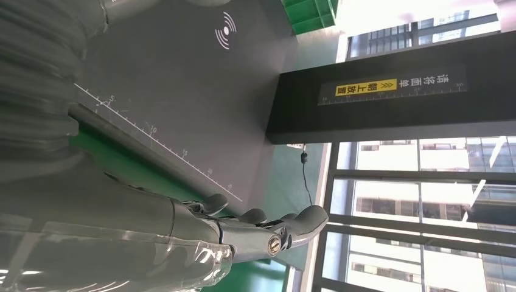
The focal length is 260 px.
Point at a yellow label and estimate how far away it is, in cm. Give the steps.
Pixel: (384, 85)
Edge pixels: (336, 90), (396, 84)
Apparent size = √((396 − 336)² + (90 − 84)²) = 60 px
True size ≈ 8.4 cm
Distance = focal length × true size / apparent size = 260 × 8.4 / 60 = 36.4 cm
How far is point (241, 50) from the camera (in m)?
0.39
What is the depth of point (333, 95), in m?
0.41
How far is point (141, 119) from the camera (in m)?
0.24
